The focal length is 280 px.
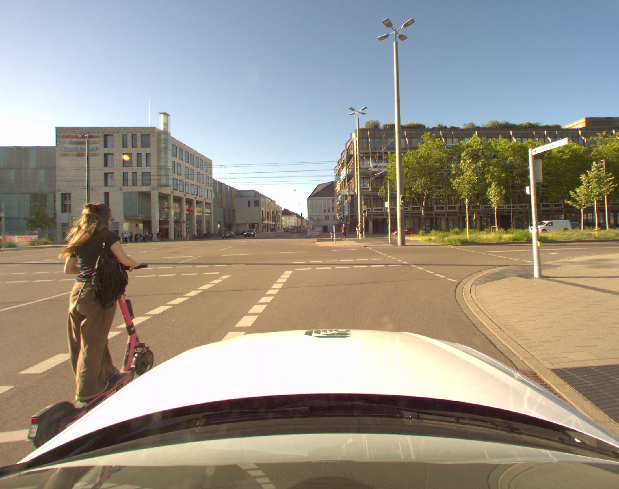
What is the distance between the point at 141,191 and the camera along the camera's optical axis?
52.9 metres

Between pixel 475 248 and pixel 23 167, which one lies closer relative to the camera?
pixel 475 248

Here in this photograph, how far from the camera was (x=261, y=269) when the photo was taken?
1004cm

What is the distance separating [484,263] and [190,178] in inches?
2637

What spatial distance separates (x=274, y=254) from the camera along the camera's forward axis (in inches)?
583

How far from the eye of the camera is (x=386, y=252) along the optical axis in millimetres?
14383

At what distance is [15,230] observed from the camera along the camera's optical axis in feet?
174

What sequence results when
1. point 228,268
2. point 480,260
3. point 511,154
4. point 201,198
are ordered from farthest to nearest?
point 201,198 > point 511,154 > point 480,260 > point 228,268

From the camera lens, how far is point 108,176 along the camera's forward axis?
52738 mm

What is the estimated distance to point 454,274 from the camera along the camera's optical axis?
8298 millimetres

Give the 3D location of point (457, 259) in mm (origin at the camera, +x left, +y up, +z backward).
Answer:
(-6140, -625, -11419)

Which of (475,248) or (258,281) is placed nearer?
(258,281)

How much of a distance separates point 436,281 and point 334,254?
7.13 metres

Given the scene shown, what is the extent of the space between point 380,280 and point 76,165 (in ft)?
212

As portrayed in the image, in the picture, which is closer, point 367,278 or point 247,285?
point 247,285

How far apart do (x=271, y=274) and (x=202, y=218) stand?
6979 centimetres

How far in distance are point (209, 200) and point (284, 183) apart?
56.5 meters

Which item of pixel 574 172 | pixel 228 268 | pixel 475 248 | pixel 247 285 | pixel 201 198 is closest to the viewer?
pixel 247 285

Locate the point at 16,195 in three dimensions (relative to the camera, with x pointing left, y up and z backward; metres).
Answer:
(52.94, 8.97, -52.93)

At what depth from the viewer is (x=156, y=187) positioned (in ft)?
174

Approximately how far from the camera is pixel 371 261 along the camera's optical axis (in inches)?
444

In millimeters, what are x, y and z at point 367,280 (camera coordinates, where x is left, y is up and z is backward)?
(-1607, -968, -7700)

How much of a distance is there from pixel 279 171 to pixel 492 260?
19.8 meters
